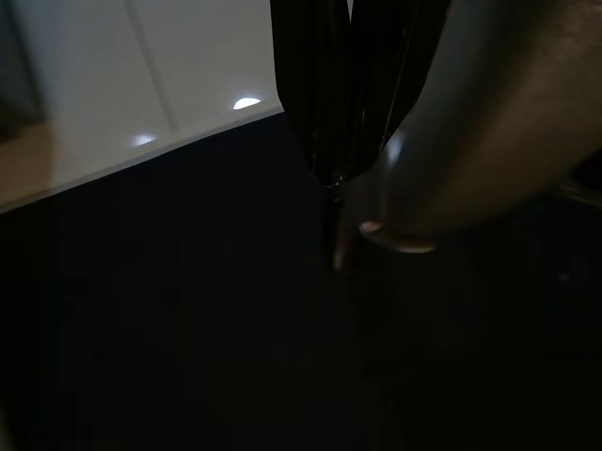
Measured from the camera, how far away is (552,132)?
9.3 cm

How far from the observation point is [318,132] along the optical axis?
3.19 inches

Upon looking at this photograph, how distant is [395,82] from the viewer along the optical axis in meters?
0.073

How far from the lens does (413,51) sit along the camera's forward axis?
7.0 centimetres

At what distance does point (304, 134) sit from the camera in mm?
86
